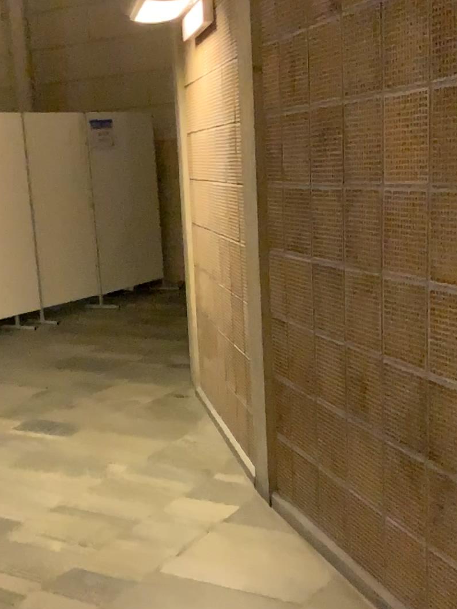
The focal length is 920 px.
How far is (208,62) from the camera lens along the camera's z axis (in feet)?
13.3

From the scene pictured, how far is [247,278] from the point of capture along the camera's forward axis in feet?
13.1

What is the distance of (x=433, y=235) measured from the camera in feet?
8.06

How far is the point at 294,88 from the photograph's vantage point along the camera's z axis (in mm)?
3197

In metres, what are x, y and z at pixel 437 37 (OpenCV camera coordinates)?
(0.51, -0.65, 2.35)

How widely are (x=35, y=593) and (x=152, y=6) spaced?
2.88m

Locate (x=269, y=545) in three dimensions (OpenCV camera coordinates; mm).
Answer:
(156, 917, 3446)

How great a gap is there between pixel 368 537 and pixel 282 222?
1.18 meters

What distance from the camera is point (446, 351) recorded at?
244cm

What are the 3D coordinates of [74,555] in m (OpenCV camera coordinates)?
(-0.59, 0.96, 3.42)

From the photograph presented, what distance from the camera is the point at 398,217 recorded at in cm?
262

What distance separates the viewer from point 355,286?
2.92 meters

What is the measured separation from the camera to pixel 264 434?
3.89 metres

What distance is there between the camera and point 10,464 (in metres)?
4.53
